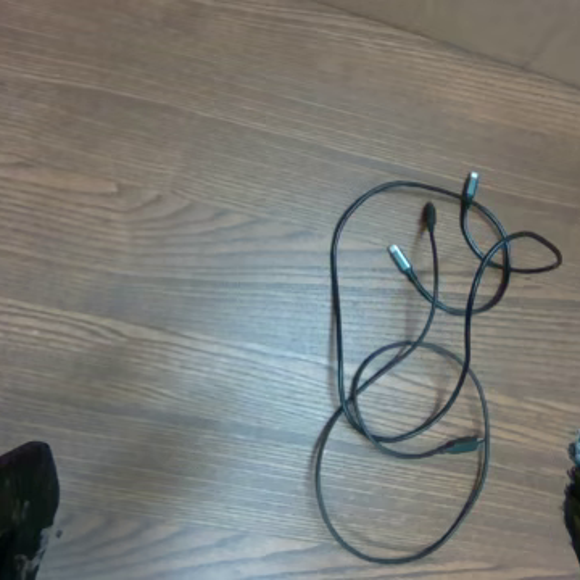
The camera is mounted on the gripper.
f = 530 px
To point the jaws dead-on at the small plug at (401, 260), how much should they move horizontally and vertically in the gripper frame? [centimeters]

right by 8.3, then down by 13.4

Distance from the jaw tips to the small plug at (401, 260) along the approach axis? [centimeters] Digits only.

42.0

